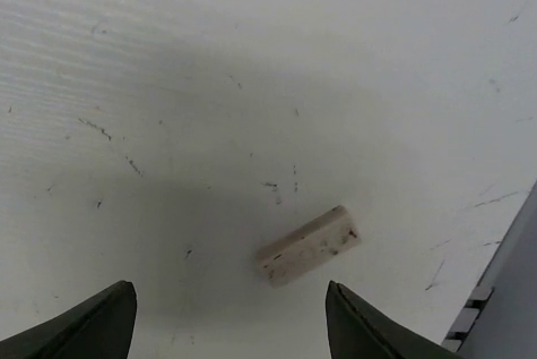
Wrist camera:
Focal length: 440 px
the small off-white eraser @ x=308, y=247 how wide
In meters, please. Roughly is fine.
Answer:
0.02 m.
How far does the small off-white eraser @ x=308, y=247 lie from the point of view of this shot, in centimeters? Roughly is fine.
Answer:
23 cm.
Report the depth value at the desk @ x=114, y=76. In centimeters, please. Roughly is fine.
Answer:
18 cm.
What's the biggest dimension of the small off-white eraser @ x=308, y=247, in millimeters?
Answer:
54 mm.
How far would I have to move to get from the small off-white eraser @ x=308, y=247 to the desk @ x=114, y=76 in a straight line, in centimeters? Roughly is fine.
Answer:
12 cm.
